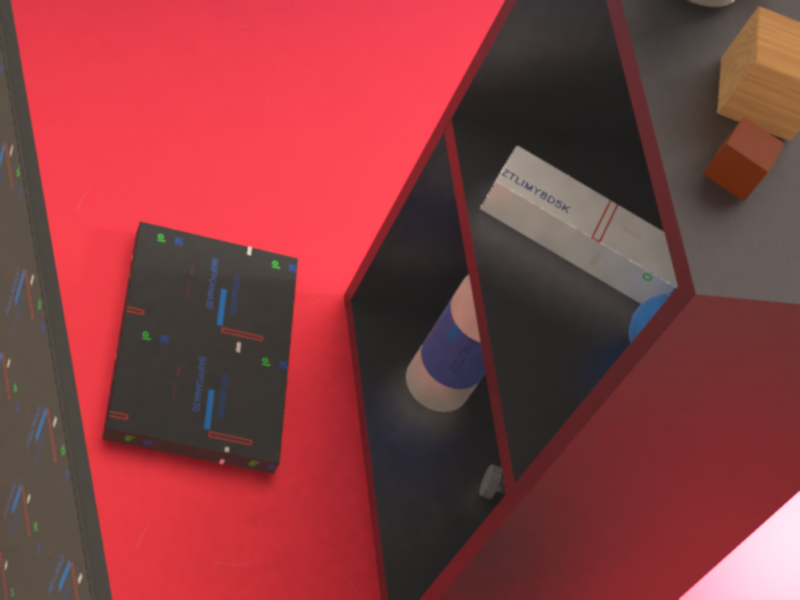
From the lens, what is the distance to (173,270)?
1.476 metres

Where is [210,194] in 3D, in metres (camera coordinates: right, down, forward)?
(-0.176, -0.098, 1.563)

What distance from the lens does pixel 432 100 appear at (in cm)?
172.6

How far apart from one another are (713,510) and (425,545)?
305 mm

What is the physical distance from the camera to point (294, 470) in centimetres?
142.8

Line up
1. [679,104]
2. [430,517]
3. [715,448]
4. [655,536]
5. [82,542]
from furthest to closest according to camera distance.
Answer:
[430,517]
[655,536]
[715,448]
[679,104]
[82,542]

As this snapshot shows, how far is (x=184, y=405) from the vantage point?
1404 mm

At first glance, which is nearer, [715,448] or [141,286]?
[715,448]

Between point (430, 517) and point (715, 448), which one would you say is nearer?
point (715, 448)

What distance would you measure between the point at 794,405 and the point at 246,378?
0.533m

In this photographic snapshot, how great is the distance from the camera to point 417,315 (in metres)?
1.544

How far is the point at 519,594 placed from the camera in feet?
4.191

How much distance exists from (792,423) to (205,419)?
0.523 m

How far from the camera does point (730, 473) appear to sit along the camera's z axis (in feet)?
3.746

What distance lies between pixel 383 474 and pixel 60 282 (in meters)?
0.325

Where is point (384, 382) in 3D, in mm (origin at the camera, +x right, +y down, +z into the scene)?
(-14, 73, 1490)

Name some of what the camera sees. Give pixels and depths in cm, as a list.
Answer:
- block (763, 74): 99.9 cm

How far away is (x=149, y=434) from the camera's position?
1.378m
